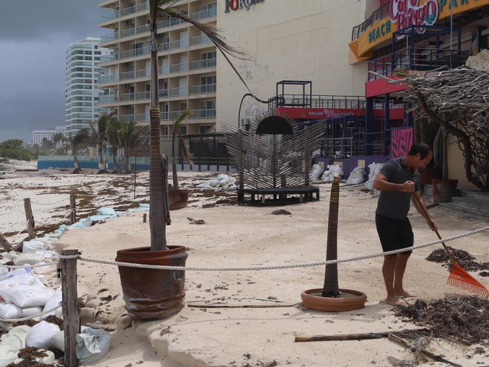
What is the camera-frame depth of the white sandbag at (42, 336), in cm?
551.2
